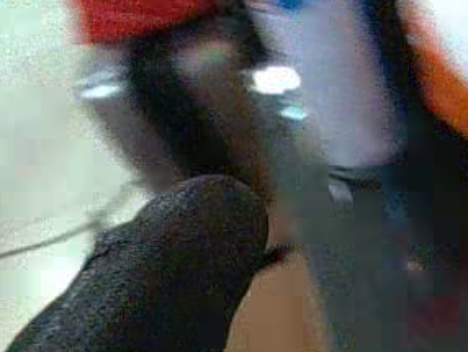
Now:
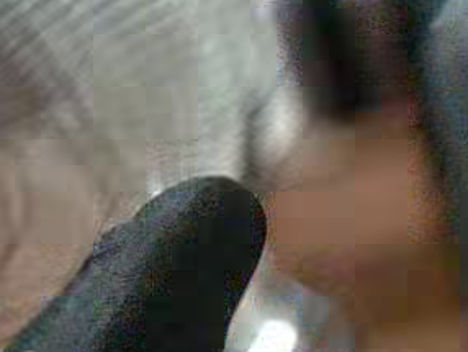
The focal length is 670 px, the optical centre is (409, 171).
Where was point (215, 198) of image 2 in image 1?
on the gripper
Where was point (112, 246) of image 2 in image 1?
on the gripper
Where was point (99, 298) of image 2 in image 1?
on the gripper
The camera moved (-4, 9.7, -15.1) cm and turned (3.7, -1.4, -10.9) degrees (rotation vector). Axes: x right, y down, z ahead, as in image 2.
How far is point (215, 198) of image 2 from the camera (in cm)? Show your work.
In image 1: it moves with the camera, so can't triangulate
Depth by eye ≈ 9.1 cm
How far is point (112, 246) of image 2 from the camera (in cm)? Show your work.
In image 1: it moves with the camera, so can't triangulate
Depth by eye ≈ 7.7 cm
